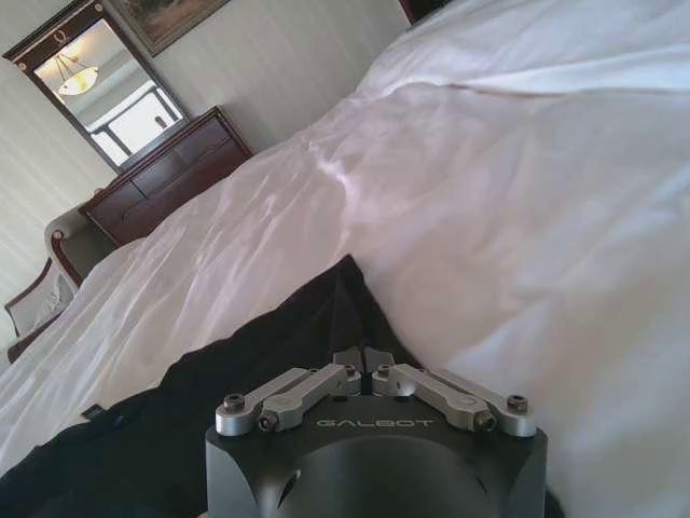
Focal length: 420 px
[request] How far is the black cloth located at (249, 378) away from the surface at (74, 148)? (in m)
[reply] approximately 3.35 metres
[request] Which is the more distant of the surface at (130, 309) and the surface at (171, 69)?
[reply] the surface at (171, 69)
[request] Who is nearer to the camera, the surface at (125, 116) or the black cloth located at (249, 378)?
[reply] the black cloth located at (249, 378)
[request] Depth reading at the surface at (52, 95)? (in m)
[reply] approximately 2.83 metres
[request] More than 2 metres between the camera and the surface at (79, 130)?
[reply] yep
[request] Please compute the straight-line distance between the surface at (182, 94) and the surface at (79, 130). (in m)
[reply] approximately 0.75 metres
